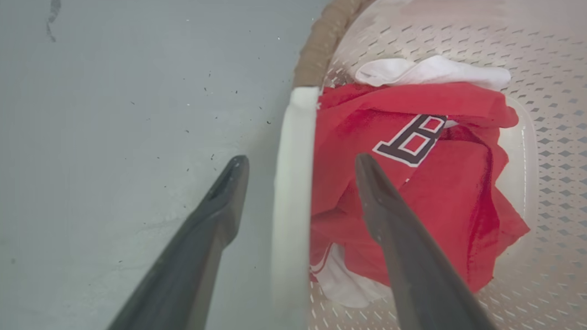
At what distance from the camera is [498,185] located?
0.921 ft

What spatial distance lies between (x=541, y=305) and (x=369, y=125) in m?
0.23

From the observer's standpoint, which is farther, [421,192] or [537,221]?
[537,221]

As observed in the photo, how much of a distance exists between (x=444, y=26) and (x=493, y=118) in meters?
0.08

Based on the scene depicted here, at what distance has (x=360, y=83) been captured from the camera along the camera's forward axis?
0.20 metres

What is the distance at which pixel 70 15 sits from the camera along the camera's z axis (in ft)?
0.79

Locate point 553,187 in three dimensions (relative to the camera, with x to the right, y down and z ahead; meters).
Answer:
(0.260, 0.024, 0.251)

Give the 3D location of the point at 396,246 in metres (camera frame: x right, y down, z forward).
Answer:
(0.025, 0.020, 0.066)

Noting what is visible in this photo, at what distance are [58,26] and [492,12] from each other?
34.9cm

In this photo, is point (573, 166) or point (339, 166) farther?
point (573, 166)

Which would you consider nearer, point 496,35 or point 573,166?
point 496,35

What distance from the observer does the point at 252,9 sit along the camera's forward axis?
0.25 meters

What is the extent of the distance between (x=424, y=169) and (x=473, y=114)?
0.05 metres

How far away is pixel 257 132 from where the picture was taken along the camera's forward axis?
0.853ft

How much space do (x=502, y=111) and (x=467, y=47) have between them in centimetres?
5.4

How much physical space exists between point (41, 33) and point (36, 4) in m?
0.03

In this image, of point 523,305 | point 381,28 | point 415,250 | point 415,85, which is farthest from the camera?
point 523,305

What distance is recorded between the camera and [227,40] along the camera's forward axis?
253mm

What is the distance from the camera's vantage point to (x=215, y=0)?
0.25m

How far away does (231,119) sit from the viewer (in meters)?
0.26

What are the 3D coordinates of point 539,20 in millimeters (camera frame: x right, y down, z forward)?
(147, -86, 142)

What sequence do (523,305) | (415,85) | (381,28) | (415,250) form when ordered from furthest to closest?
(523,305), (415,85), (381,28), (415,250)

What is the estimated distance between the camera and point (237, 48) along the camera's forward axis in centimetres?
25.4
